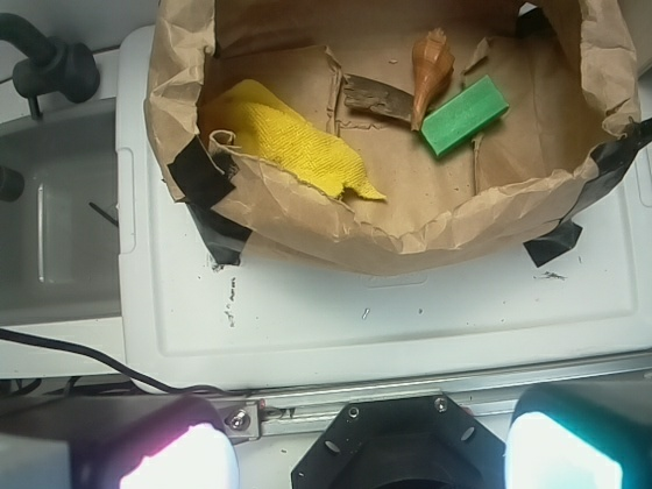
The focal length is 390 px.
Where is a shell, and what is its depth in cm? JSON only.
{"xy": [430, 64], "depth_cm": 26.3}
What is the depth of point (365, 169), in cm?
27.5
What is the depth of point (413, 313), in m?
0.274
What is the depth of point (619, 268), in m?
0.274
